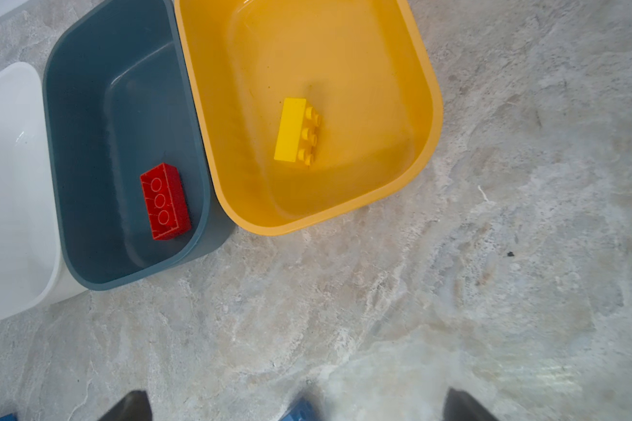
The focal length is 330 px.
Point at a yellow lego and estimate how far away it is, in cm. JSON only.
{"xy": [297, 140], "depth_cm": 25.5}
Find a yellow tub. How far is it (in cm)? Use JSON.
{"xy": [294, 15], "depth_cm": 30.1}
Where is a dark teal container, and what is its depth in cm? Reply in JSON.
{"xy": [120, 108], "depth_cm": 36.9}
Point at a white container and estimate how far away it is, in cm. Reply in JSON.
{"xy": [13, 275], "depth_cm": 39.2}
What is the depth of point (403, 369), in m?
0.25
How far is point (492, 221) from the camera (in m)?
0.24
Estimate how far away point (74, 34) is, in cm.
31.9
